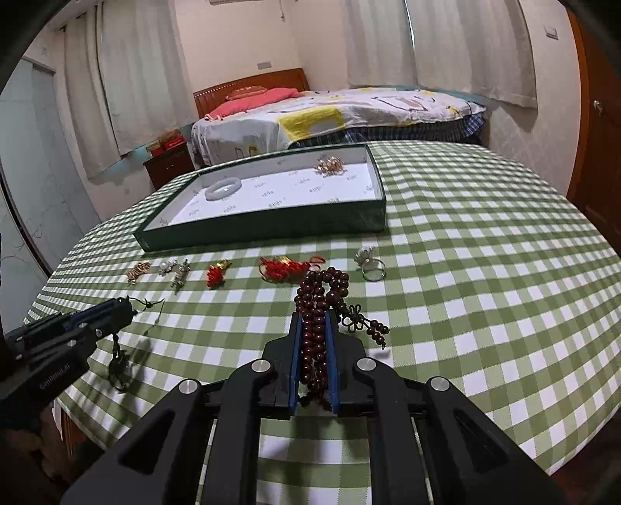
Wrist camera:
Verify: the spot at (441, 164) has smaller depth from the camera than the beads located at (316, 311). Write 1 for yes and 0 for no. 0
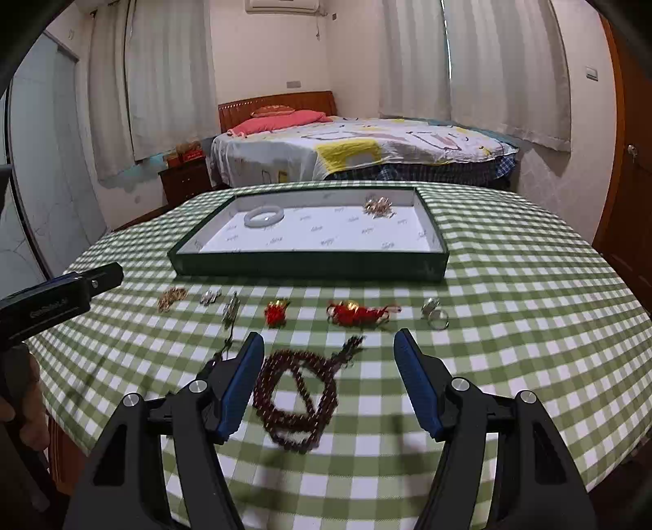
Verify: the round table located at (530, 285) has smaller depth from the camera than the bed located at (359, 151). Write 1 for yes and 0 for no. 1
